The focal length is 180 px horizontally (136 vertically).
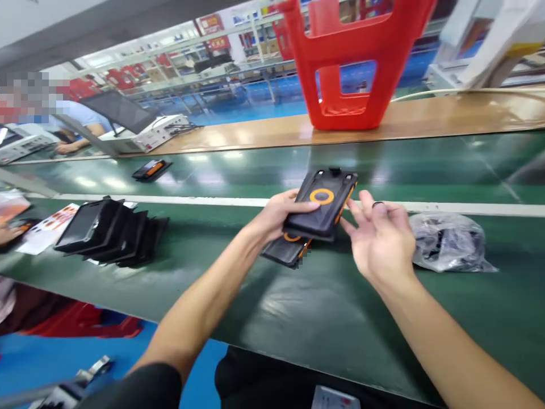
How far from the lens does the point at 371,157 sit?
2.628ft

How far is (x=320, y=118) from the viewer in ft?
2.486

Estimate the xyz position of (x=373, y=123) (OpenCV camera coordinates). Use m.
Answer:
(0.404, -0.424, 0.698)

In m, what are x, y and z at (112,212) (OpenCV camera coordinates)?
(-0.412, 0.027, 0.475)

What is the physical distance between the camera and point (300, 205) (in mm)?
291

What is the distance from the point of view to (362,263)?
0.248 metres

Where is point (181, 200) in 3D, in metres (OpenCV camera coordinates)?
(-0.335, -0.020, 0.670)

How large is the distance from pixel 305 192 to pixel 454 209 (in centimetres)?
37.3

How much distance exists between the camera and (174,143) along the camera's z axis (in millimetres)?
1196

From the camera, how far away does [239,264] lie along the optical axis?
29.3cm

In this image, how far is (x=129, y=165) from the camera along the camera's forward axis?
1.327 m

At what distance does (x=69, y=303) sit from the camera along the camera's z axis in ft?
2.553

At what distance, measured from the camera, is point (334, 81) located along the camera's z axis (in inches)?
32.87
